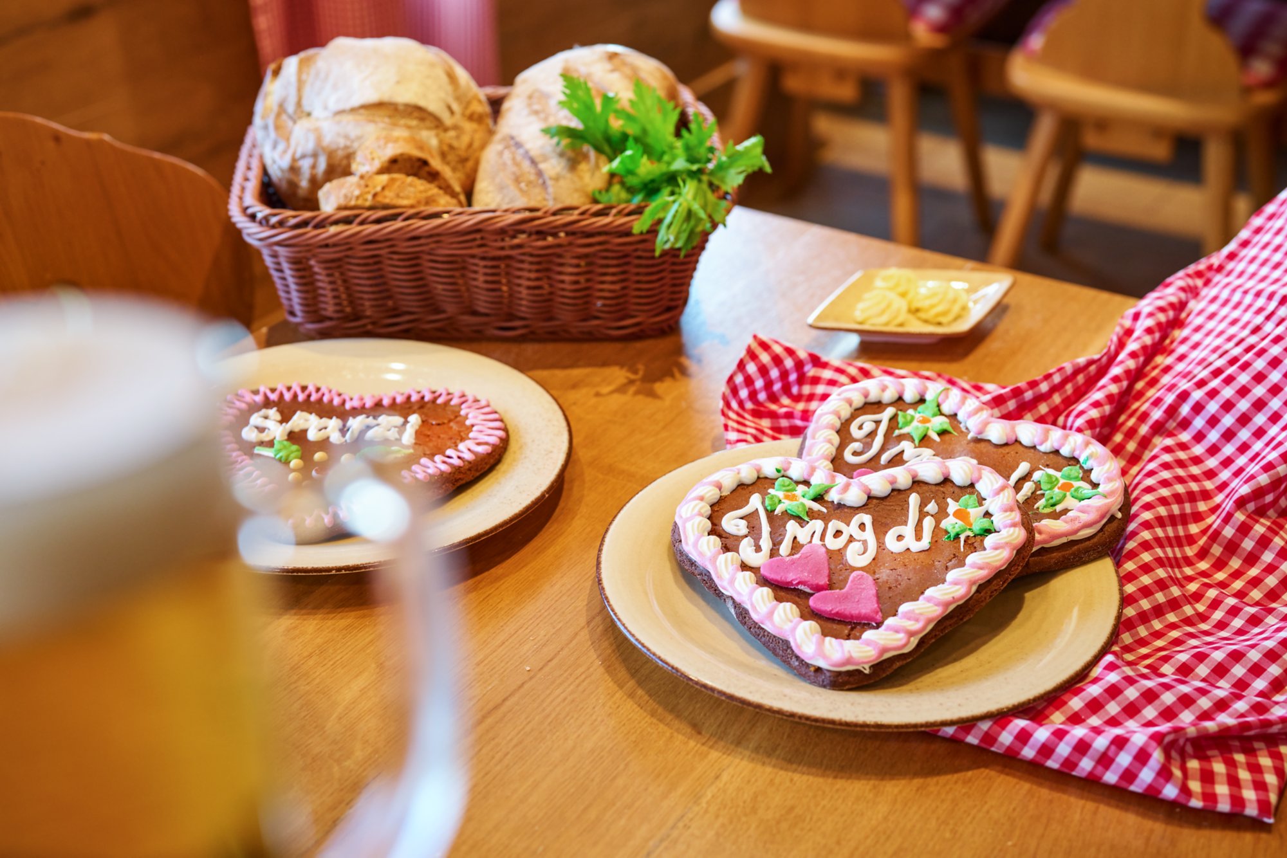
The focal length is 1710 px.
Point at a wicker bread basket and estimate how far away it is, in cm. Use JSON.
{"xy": [463, 264], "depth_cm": 111.1}
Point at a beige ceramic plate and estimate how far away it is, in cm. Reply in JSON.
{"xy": [903, 700], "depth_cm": 82.8}
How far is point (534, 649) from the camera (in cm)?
89.8
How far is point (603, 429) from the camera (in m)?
1.073
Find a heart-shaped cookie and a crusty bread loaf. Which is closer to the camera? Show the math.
Heart-shaped cookie: at (861, 556), depth ~ 87.1 cm
Crusty bread loaf: at (367, 109), depth ~ 115.5 cm
Comparison: 87.1 < 115.5
Answer: heart-shaped cookie
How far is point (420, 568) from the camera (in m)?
0.574
